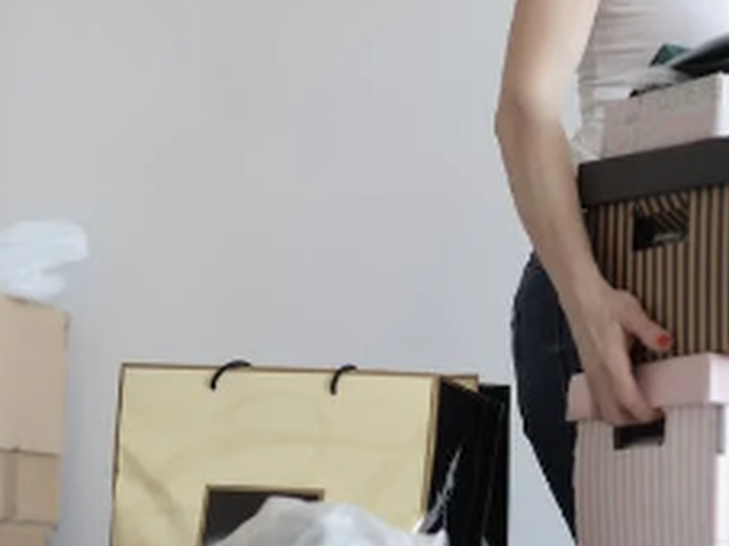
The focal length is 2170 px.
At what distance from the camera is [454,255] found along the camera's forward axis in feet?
9.07

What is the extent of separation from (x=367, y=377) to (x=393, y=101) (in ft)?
2.20

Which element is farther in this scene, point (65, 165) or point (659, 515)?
point (65, 165)

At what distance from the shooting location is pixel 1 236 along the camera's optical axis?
2685 mm

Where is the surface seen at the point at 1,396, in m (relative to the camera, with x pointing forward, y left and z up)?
(2.59, 0.43, -0.15)

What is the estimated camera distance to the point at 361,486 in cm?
220

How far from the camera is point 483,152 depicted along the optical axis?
2770 millimetres

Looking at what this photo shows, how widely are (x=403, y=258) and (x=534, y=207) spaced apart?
4.37 feet

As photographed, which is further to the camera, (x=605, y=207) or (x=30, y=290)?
(x=30, y=290)

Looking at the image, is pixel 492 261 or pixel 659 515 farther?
pixel 492 261

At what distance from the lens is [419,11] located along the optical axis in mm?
2808

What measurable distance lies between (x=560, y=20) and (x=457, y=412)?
0.80 m

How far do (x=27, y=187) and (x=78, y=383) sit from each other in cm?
28

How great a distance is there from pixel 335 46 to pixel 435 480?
82 cm

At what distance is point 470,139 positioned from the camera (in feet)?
9.10

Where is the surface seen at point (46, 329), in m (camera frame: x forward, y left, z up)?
(2.76, 0.40, -0.07)

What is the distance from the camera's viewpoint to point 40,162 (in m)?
2.94

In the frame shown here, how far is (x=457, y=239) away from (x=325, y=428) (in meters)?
0.60

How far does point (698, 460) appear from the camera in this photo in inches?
53.0

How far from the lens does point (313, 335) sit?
111 inches

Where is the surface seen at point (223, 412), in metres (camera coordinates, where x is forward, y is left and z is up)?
(2.25, 0.15, -0.14)
